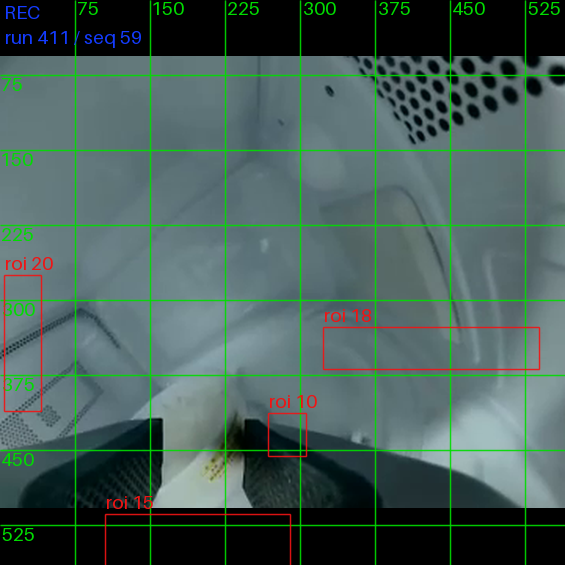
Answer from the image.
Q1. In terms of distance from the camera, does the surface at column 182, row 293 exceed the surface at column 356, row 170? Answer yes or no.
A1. Yes.

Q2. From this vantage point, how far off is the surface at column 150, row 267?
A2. 9.8 in.

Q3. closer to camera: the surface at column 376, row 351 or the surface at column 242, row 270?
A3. The surface at column 376, row 351.

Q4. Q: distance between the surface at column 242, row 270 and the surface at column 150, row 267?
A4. 4.4 in.

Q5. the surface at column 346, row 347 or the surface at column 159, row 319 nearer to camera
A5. The surface at column 346, row 347.

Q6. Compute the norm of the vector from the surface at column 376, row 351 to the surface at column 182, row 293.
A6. 8.3 in.

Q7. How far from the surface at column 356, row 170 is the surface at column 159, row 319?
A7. 10.6 in.

